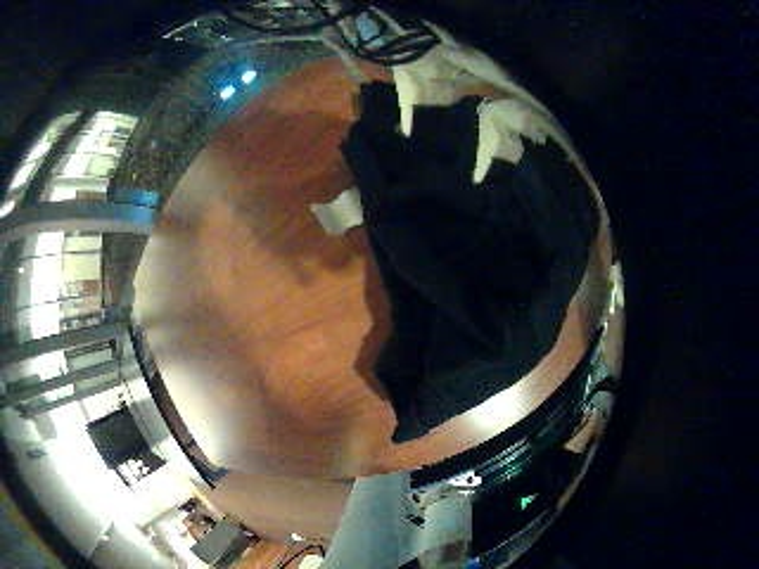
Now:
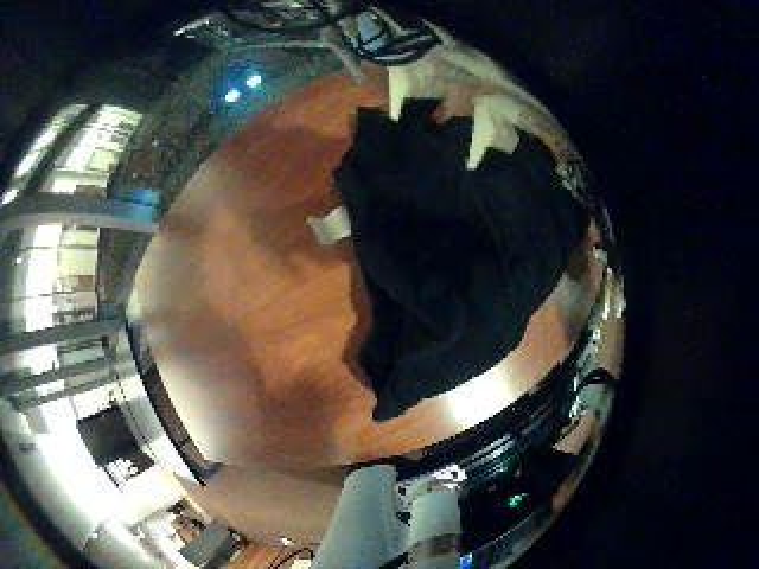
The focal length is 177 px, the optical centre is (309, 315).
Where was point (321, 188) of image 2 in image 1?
[324, 172]
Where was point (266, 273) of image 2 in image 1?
[268, 271]
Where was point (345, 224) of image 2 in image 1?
[355, 209]
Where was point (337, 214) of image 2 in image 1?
[346, 199]
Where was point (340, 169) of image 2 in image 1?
[346, 149]
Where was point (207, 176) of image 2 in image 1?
[202, 168]
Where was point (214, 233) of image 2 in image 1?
[211, 229]
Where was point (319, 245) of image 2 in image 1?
[325, 236]
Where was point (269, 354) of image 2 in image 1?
[274, 360]
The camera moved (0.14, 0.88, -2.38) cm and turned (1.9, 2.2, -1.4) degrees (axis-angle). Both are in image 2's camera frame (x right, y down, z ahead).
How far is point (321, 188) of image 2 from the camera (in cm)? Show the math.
In image 1: (324, 172)
Lens distortion: too large to triangulate
Depth ≈ 18.5 cm
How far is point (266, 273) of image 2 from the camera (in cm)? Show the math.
In image 1: (268, 271)
Lens distortion: small
With the camera's turn undone = (268, 271) rotated by (-1.9, -2.2, 1.4) degrees = (262, 276)
Disparity in x = 262 - 266 = -4 px, too small to triangulate
Depth ≈ 22.3 cm
